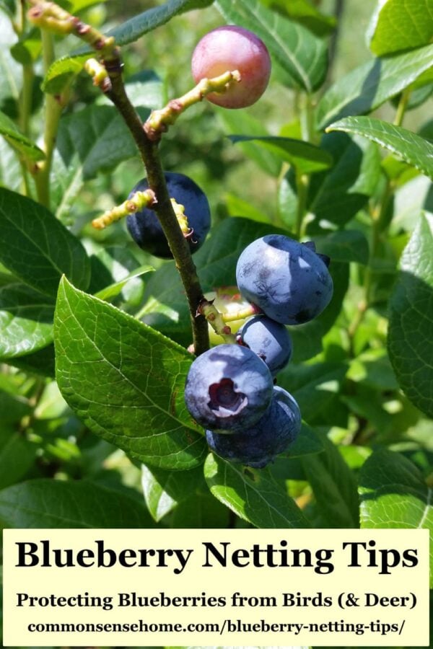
> Check: the dark blue berry at pixel column 284, row 279 nearer than 30 centimetres to camera?
yes
> Compute the depth of the cluster of blueberries at pixel column 260, row 281 in camera coordinates. I need it in cm. Roughly is fine.
16 centimetres
> does the green leaf at pixel column 125, row 381 sit further than 37 centimetres away from the lens
no
> I'm checking: the ripe blue blueberry at pixel column 261, row 434 further than 26 centimetres from the camera?
no
> The point at column 183, row 421: less than 40 centimetres from camera?
yes
> So how far is the ripe blue blueberry at pixel column 261, row 434 from the pink unripe blueberry at pixel column 231, row 59? I need it in cm. Roughly is fine.
6 centimetres
> From where this photo was taken, how far away is the pink unripe blueberry at pixel column 231, row 59? I need it in cm. Roughly is fine.
17 centimetres
